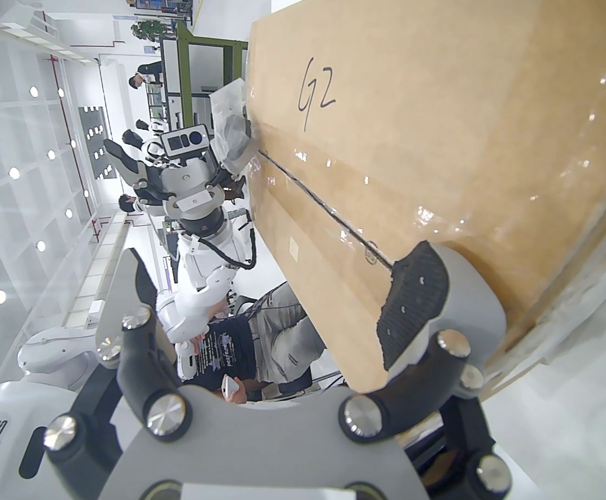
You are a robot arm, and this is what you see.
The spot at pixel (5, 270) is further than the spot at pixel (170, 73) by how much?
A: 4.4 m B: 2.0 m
B: 2.0 m
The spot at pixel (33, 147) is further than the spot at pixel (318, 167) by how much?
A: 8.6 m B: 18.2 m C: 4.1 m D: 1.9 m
C: 4.1 m
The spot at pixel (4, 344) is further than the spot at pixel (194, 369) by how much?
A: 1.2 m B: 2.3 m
B: 2.3 m
